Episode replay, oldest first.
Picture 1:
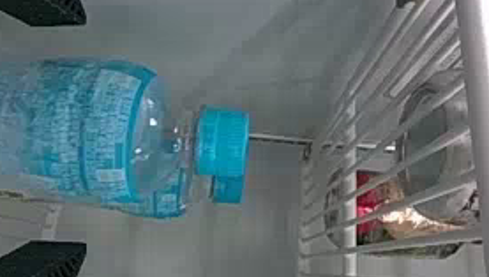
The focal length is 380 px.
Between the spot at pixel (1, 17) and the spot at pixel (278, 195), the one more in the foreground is the spot at pixel (1, 17).
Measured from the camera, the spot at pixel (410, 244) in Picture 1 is 16.0 cm away.
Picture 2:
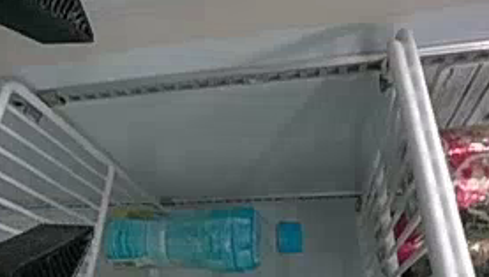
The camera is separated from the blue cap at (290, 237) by 37.1 cm.
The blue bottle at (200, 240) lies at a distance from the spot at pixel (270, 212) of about 19.1 cm.
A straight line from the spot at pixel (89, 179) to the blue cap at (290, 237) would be 21.6 cm long.
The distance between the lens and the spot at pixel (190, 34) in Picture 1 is 26.0 cm.
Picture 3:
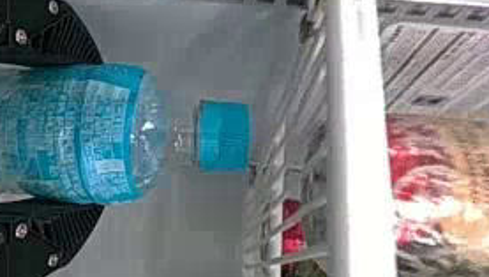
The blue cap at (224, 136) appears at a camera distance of 16.8 cm.
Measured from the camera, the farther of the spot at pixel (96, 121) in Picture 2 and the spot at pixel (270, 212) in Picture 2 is the spot at pixel (270, 212) in Picture 2.
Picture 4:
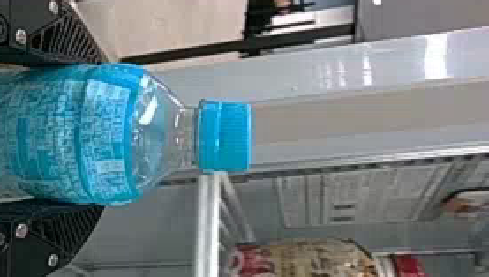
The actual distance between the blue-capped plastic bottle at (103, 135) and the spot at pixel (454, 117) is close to 22.1 cm.
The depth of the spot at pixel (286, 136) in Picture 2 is 37.7 cm.
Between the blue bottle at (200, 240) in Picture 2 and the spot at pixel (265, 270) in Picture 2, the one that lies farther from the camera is the spot at pixel (265, 270) in Picture 2.
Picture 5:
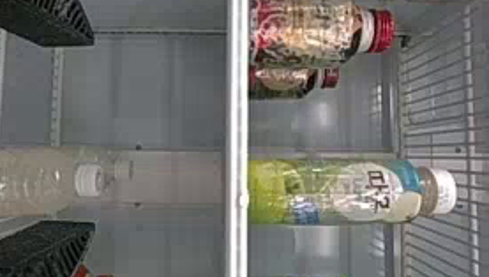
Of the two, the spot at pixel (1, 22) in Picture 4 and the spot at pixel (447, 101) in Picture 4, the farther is the spot at pixel (447, 101) in Picture 4.
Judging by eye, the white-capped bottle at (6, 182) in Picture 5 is 32.5 cm from the camera.
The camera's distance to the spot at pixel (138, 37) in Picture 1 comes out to 26.8 cm.
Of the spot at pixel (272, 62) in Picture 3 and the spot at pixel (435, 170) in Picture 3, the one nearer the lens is the spot at pixel (435, 170) in Picture 3.
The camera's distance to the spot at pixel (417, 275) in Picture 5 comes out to 63.5 cm.
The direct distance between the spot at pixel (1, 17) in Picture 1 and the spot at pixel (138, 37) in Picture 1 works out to 9.4 cm.
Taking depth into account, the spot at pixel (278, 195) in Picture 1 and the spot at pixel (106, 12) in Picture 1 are 29.0 cm apart.
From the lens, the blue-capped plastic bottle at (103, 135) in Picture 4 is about 14.1 cm away.
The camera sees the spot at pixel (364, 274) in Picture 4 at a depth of 24.8 cm.
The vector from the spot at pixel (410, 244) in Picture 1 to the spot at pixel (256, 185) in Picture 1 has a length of 30.3 cm.
